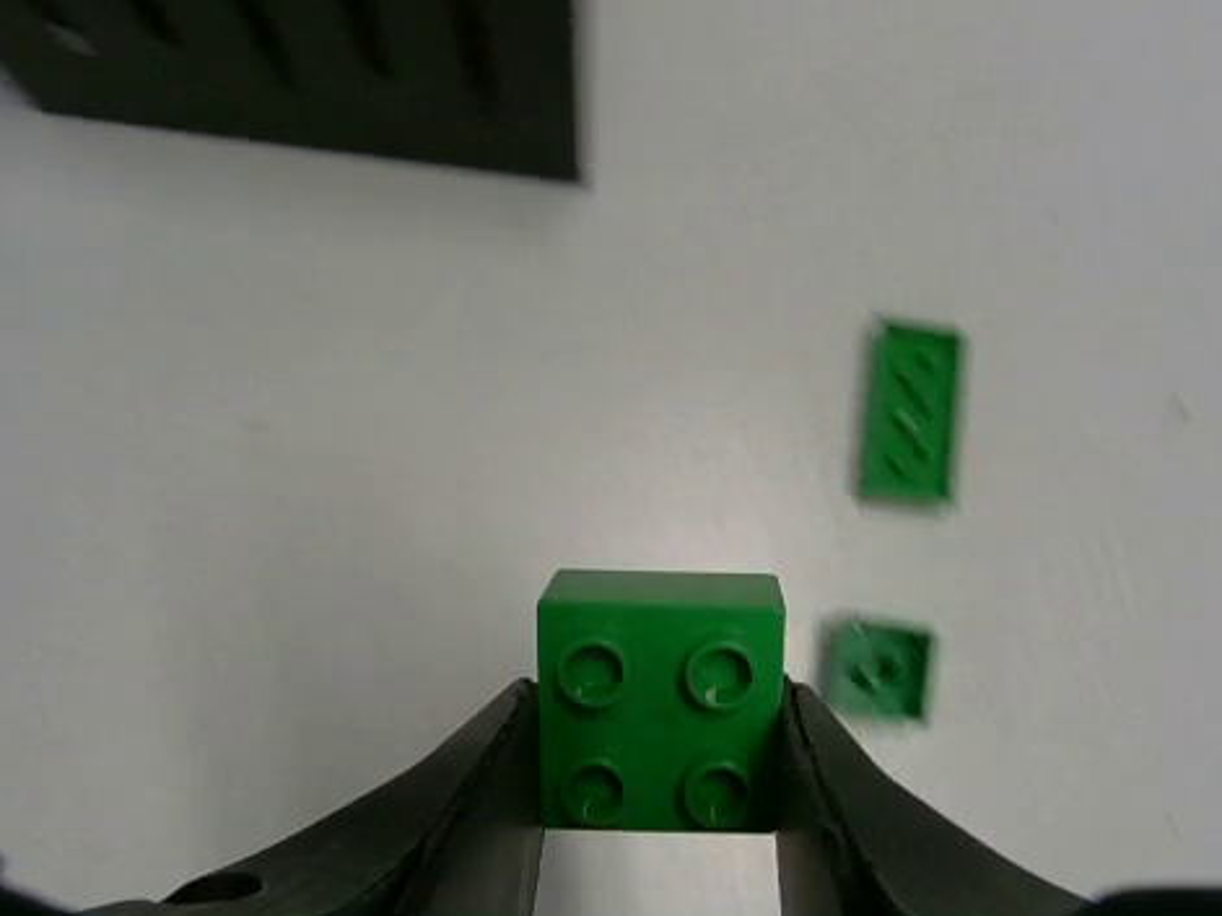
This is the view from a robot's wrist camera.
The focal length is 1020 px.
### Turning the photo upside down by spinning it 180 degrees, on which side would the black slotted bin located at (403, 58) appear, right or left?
right

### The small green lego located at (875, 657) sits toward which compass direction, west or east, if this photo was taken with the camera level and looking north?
east

